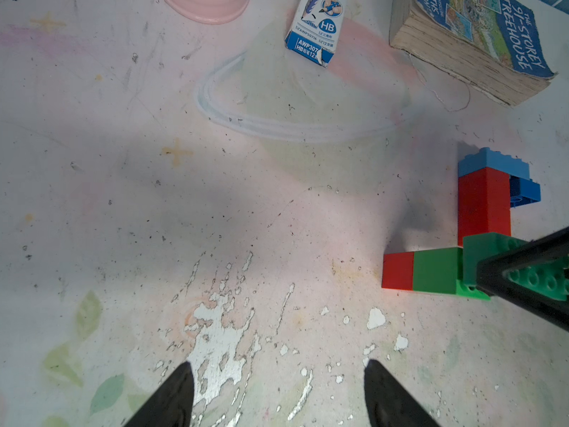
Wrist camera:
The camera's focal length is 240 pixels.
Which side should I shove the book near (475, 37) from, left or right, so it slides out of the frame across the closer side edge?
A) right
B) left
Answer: B
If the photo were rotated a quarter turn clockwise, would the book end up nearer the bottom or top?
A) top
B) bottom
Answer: B
